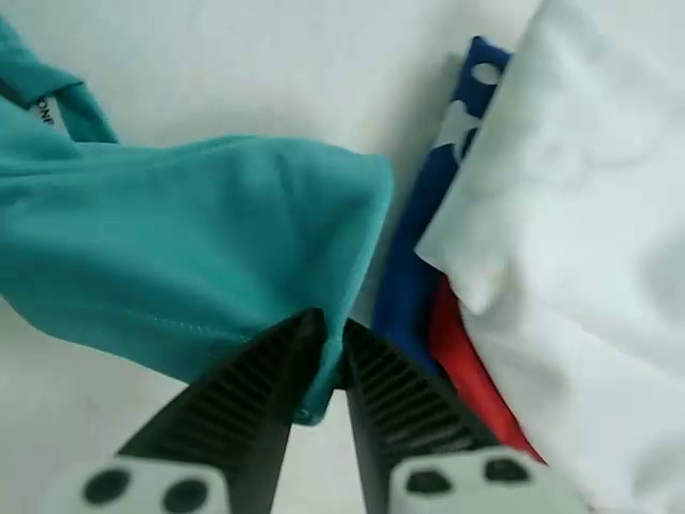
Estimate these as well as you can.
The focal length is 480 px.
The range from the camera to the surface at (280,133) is 20.3 cm.
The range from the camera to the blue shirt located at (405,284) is 18.8 cm.
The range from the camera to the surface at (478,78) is 20.3 cm.
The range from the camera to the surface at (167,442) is 8.4 cm.
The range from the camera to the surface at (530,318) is 14.9 cm.
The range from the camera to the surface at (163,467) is 7.4 cm.
